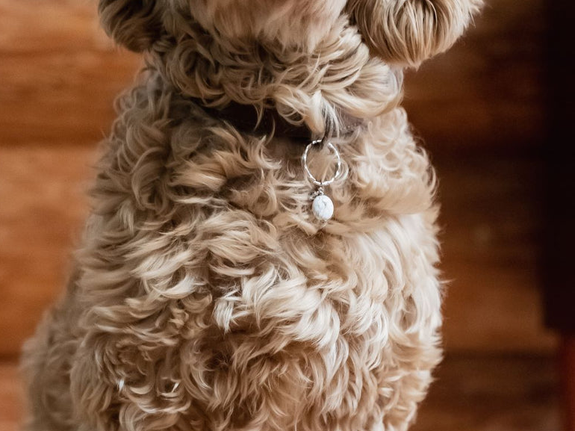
sensor-to-dark collar strap distance: 1.2 meters.
the collar charm distance from lens: 1.2 meters.
the surface at column 246, row 371 to the surface at column 134, row 0 straight line: 0.3 meters.
